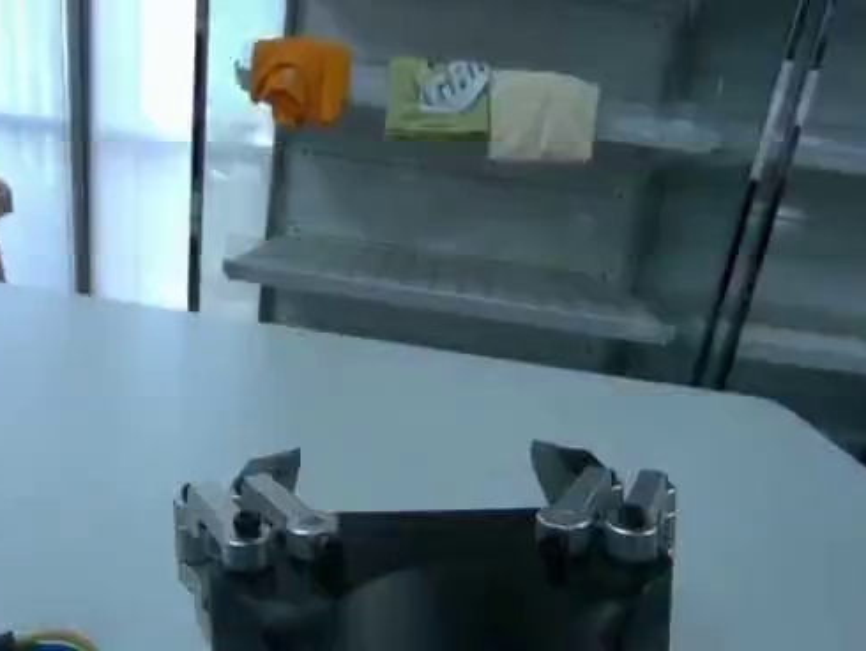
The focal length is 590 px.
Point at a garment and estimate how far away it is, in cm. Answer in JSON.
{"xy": [299, 66], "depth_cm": 106.4}
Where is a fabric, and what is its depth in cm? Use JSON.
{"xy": [543, 103], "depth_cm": 105.6}
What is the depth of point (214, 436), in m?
0.396
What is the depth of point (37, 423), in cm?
37.8
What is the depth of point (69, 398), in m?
0.416
